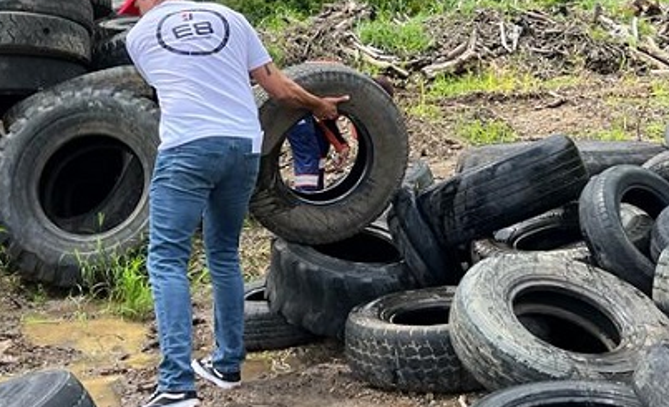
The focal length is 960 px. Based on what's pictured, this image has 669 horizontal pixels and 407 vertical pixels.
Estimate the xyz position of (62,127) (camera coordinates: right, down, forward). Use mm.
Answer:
(-1924, -537, 6968)

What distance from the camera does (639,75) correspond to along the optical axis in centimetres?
1386

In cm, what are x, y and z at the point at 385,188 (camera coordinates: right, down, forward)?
(30, -9, 563)

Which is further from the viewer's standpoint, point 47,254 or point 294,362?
point 47,254

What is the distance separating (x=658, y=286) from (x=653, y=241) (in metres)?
0.91

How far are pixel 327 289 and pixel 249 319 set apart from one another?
1.75 feet

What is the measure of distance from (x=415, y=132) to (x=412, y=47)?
14.6ft

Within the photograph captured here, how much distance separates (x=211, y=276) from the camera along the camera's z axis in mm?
4973

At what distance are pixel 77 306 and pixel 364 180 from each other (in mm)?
2286

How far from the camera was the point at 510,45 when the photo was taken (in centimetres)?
1450

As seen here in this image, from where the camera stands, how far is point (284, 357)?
217 inches

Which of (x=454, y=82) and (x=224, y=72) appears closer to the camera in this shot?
(x=224, y=72)

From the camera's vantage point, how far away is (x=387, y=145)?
562cm

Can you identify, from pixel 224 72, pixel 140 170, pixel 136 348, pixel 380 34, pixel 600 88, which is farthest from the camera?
pixel 380 34

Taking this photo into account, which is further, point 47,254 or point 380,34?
point 380,34

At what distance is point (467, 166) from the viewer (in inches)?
278

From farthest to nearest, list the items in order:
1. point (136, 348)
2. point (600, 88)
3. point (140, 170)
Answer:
point (600, 88) > point (140, 170) > point (136, 348)

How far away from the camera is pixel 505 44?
47.6 ft

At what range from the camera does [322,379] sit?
16.6ft

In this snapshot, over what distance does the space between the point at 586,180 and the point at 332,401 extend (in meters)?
1.89

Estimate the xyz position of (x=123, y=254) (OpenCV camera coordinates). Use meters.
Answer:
(-1.46, 0.36, 6.77)

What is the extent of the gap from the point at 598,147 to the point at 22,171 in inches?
158

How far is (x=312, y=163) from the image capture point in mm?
7466
